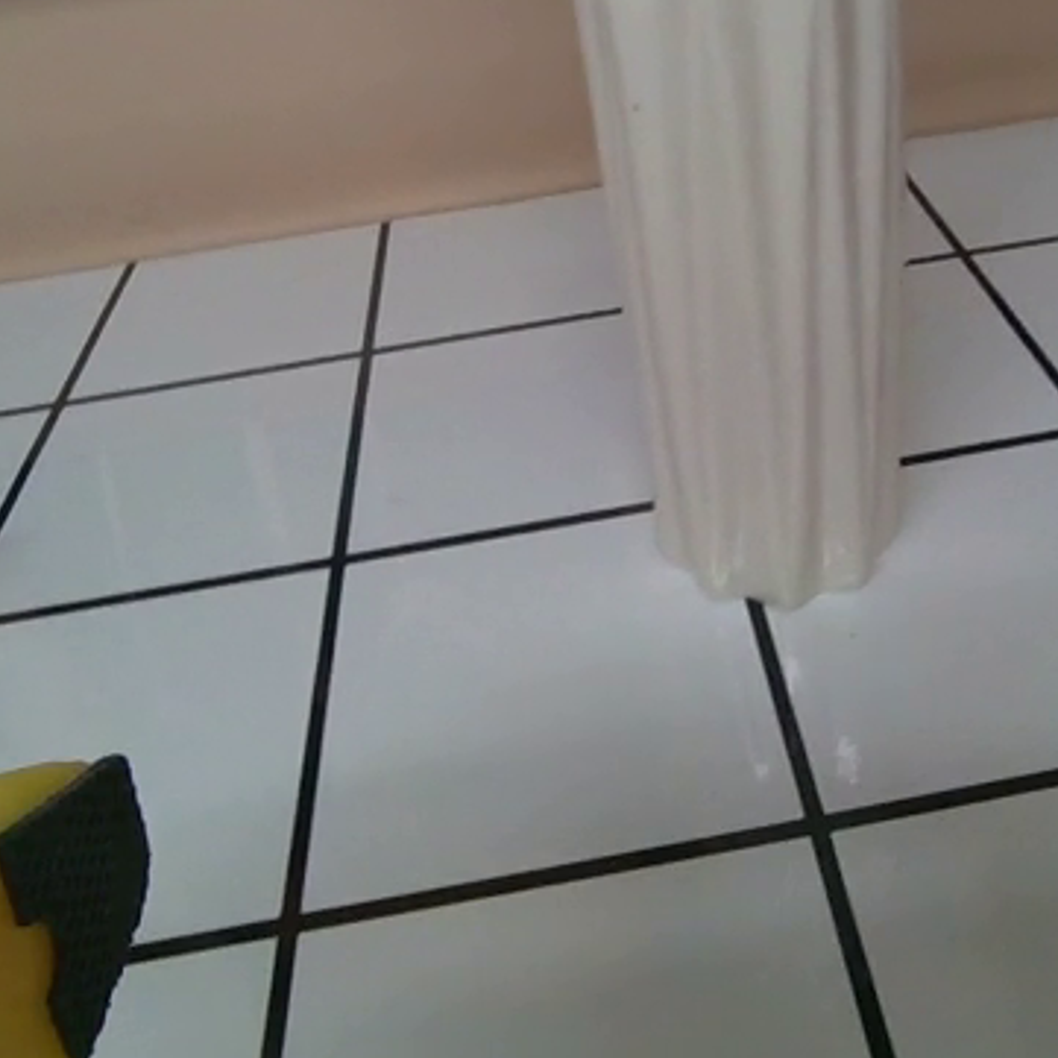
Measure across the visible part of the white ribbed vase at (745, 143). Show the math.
True span ≈ 5.4 cm
Endpoints: (602, 151), (897, 135)
Span in pixels = √((897 - 602)² + (151 - 135)²) = 295 px
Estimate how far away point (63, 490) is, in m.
0.332
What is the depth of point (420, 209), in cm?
49.2
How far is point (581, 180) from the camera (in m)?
0.495
